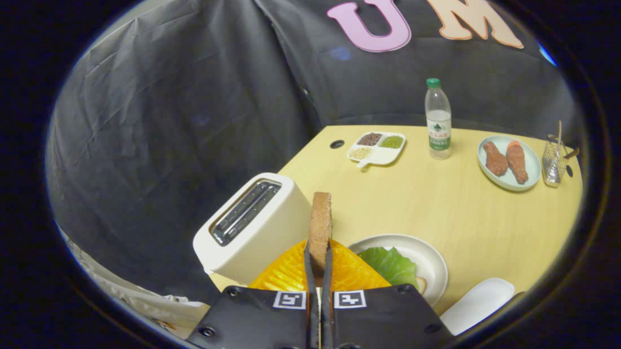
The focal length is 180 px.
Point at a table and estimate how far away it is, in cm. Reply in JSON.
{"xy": [461, 208], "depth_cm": 28.6}
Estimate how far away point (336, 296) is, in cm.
6.5
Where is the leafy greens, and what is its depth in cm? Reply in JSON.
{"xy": [390, 264], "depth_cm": 24.0}
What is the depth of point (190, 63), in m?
0.520
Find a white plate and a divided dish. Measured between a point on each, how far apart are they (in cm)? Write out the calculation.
White plate: pixel (428, 264), depth: about 22.3 cm
Divided dish: pixel (378, 150), depth: about 51.4 cm
Gap across the image: about 24.4 cm
Depth gap = 51.4 - 22.3 = 29.1 cm
Distance = sqrt(gap across the image^2 + depth gap^2) = sqrt(24.4^2 + 29.1^2) = 38.0 cm
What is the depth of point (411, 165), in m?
0.437
